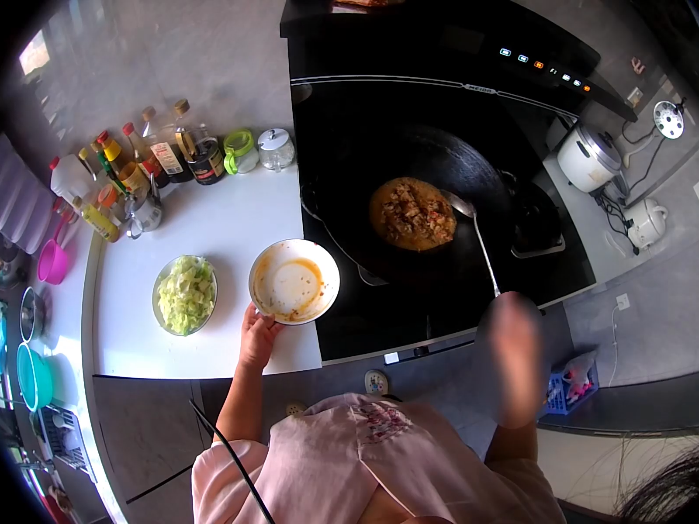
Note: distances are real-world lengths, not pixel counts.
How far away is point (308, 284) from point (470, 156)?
1.538ft

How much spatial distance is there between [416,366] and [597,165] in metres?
1.22

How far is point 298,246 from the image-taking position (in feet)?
1.89

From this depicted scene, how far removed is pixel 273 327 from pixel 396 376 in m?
0.92

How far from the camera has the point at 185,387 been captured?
0.96 m

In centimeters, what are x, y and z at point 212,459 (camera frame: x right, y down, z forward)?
(-20.8, 28.4, 27.2)

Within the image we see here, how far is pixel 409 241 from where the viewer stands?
21.66 inches

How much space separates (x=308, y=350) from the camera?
0.52 meters

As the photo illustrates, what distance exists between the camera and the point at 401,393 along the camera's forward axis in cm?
122.4

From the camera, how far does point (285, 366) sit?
1.626 ft

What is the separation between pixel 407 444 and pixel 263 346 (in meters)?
0.33

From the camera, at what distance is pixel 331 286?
54.7 centimetres

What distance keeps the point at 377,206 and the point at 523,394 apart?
0.46 metres

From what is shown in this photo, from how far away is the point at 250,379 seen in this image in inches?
16.54

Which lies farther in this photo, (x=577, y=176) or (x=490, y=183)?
(x=577, y=176)

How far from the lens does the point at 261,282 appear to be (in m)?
0.53

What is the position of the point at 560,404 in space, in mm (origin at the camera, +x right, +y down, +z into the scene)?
(1185, 836, 1017)

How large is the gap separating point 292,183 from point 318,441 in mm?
596

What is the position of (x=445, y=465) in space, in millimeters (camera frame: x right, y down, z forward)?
(94, 212, 205)
